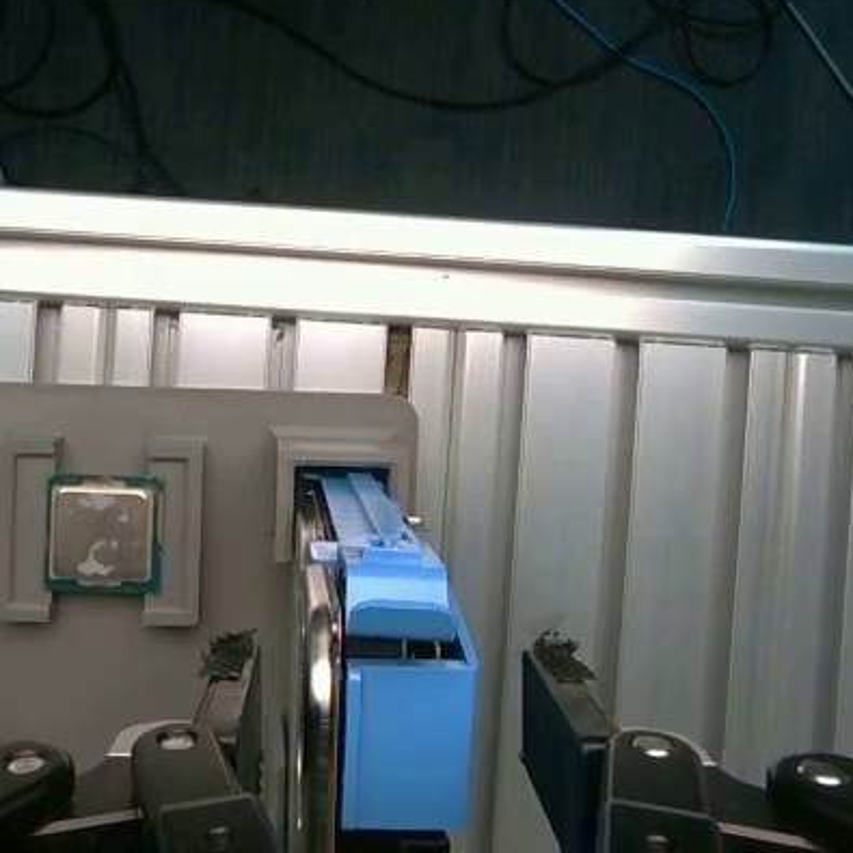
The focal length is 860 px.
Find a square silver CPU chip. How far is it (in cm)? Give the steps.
Position in the image: (102, 519)
Edge pixels: (102, 589), (105, 477)
Size in pixels = sqrt((105 - 102)^2 + (589 - 477)^2) = 112 px
True size: about 3.6 cm
Depth = focal length * true size / size in pixels = 860 * 3.6 / 112 = 27.6 cm
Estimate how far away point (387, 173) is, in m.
1.123
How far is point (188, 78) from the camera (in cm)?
111.6
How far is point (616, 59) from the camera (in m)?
1.132
